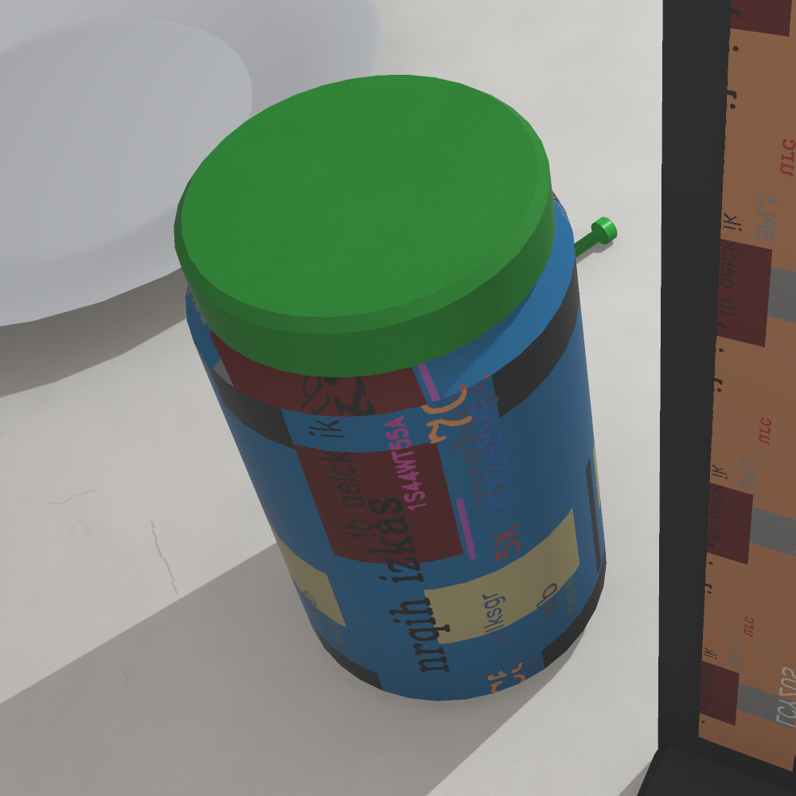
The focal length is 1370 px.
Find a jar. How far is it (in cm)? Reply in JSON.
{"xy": [404, 376], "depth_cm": 23.8}
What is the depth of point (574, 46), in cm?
48.1
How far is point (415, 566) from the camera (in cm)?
27.5
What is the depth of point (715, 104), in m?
0.180
